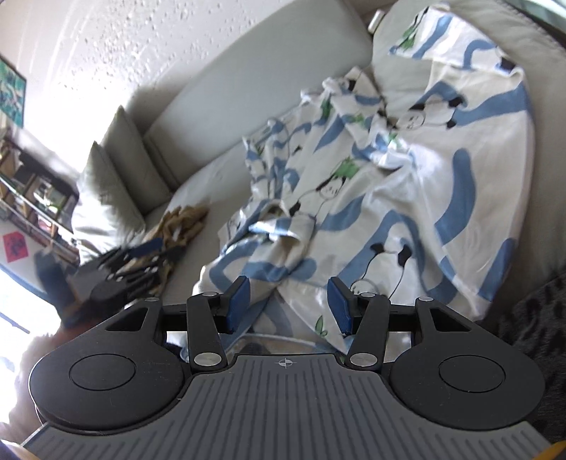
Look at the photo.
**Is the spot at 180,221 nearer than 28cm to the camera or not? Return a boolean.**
false

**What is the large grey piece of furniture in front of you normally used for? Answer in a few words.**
Sitting or lounging on

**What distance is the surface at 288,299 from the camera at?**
27.1cm

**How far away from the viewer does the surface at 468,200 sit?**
18.6cm

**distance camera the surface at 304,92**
56.9cm

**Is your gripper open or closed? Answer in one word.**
Open

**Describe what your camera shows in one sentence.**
A black gripper is in front of a grey sofa with cushions, over which a white cloth with a blue, black and green pattern is spread.

